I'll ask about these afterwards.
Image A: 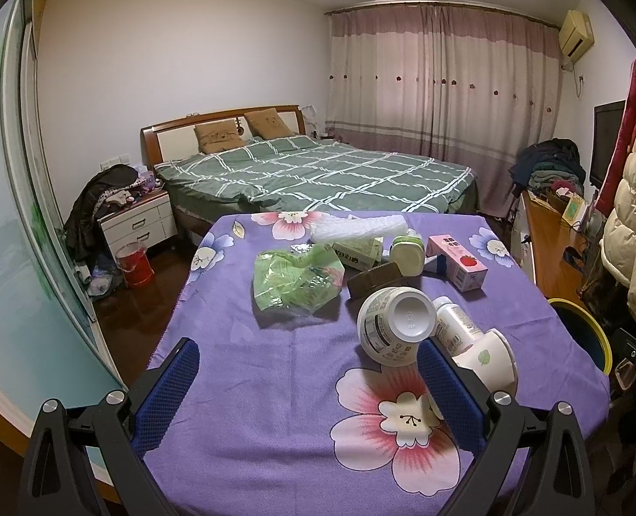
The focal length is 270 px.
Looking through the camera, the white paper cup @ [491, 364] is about 19.8 centimeters away.
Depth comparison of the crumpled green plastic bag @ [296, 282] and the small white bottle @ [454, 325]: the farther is the crumpled green plastic bag.
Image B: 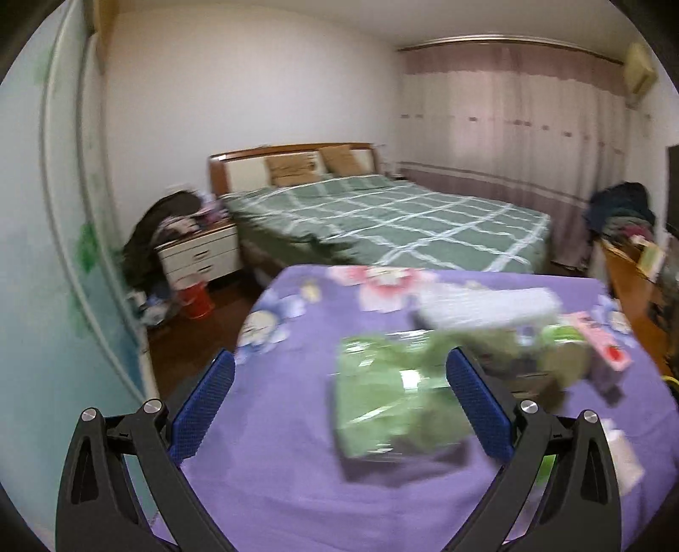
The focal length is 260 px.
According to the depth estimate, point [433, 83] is 242.7 centimeters from the camera.
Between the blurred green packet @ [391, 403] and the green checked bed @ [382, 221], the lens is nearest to the blurred green packet.
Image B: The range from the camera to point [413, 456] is 16.0 centimeters.
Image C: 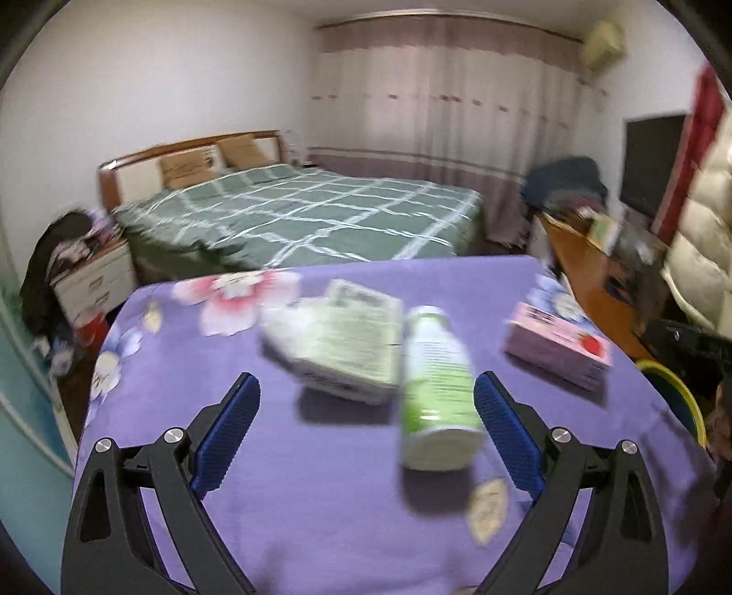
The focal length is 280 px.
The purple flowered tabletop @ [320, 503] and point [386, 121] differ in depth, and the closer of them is the purple flowered tabletop @ [320, 503].
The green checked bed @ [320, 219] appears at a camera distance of 116.2 centimeters.
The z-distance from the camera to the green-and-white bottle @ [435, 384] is 16.7 centimeters.
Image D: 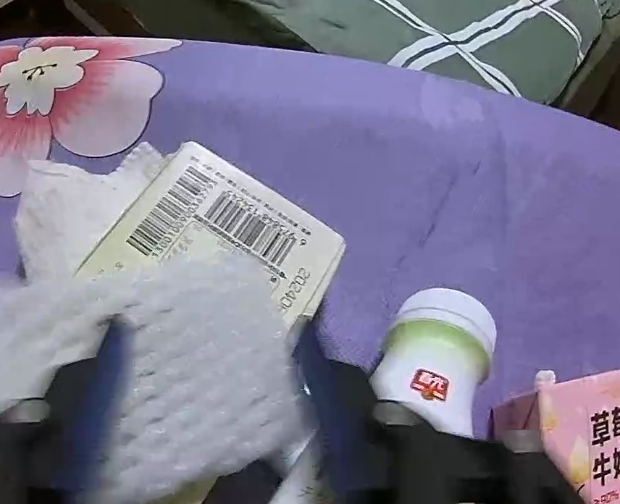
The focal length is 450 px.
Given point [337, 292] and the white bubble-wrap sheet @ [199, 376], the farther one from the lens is point [337, 292].
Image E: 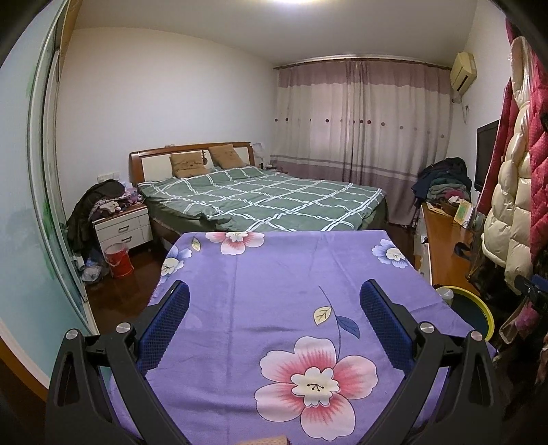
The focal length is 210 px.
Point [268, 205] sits 152.5 centimeters from the camera.
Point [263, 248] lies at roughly 55.4 centimeters from the camera.
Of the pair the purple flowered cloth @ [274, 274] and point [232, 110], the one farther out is point [232, 110].
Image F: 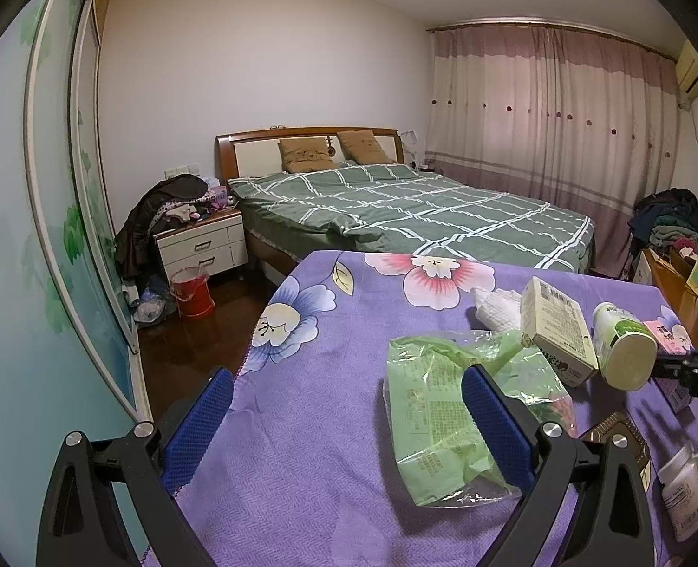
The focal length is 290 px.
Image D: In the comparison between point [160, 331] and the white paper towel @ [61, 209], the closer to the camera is point [160, 331].
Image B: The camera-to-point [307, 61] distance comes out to 193.7 centimeters.
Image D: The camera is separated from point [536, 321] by 18.1 centimeters.
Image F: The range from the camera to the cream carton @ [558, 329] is 20.1 centimeters.
